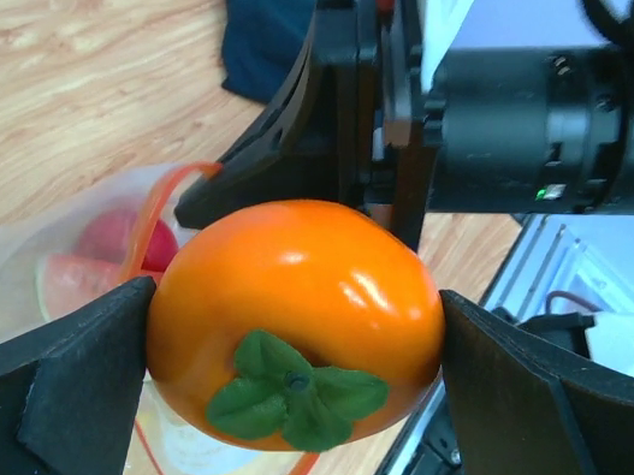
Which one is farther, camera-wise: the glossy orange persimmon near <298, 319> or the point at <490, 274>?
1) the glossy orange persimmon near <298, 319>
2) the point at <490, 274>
2
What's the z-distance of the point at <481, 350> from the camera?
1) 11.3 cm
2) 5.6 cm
1
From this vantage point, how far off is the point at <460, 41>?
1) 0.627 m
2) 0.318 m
1
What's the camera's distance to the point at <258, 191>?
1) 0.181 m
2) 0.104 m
1
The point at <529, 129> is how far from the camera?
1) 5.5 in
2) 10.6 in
1
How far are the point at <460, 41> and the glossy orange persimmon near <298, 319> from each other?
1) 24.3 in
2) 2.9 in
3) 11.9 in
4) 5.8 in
1
